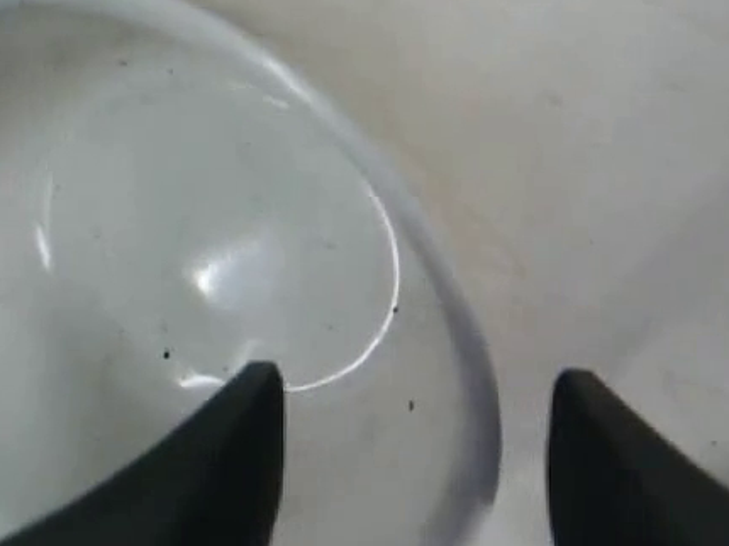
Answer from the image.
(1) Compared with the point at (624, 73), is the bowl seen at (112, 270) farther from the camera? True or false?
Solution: true
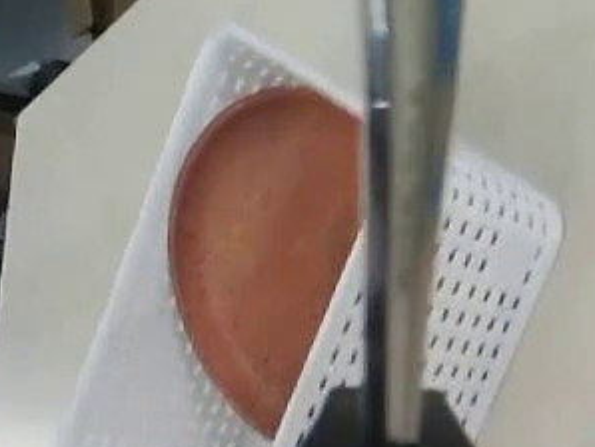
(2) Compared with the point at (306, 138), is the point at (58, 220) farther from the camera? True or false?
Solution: true
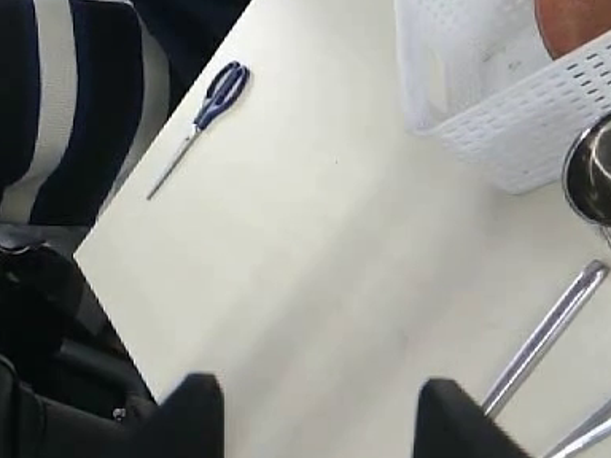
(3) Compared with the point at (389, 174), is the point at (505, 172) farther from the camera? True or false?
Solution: false
